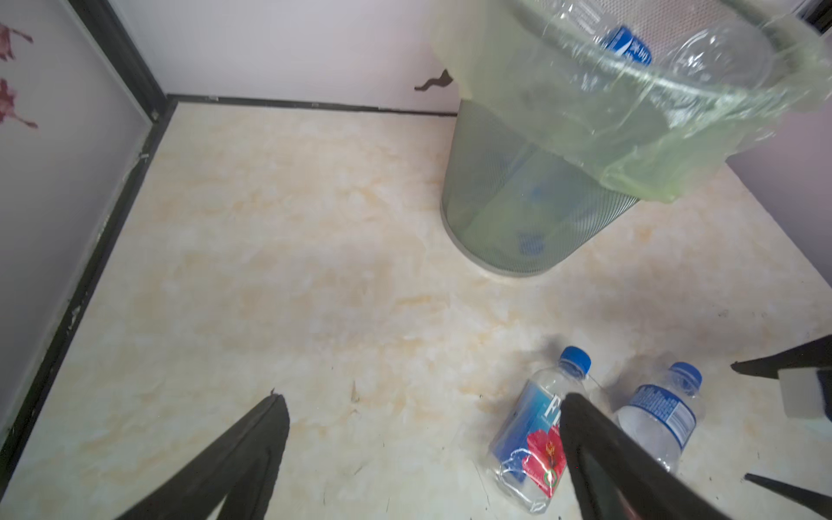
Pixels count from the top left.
Question: The blue cap at (686, 369): nearer than 0.83 metres to the end effector's fingertips? Reply YES or NO.
Answer: YES

Question: How much further along its pointing direction must the tool tip go to reach the level of the blue label at (654, 399)? Roughly is fine.
Answer: 0.15 metres

Question: Say whether the arm needs to shift left or right to align with the blue label at (654, 399).
Answer: right

